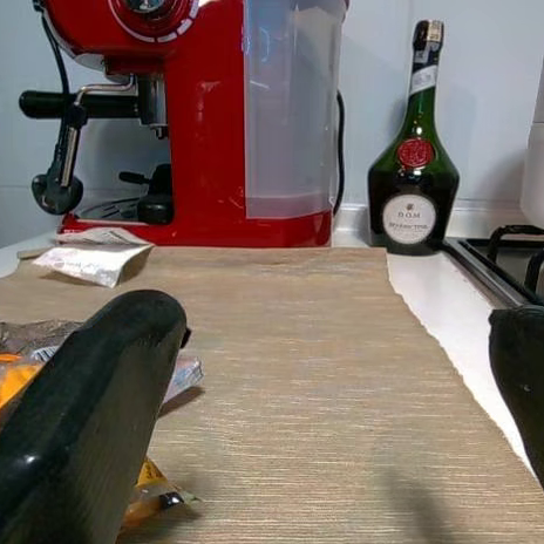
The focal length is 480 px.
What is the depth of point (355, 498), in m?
0.154
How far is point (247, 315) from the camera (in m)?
0.311
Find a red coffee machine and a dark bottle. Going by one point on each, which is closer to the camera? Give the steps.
Red coffee machine: pixel (230, 79), depth ≈ 38.5 cm
Dark bottle: pixel (414, 178), depth ≈ 48.7 cm
Depths: 38.5 < 48.7
Answer: red coffee machine
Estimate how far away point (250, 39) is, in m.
0.376
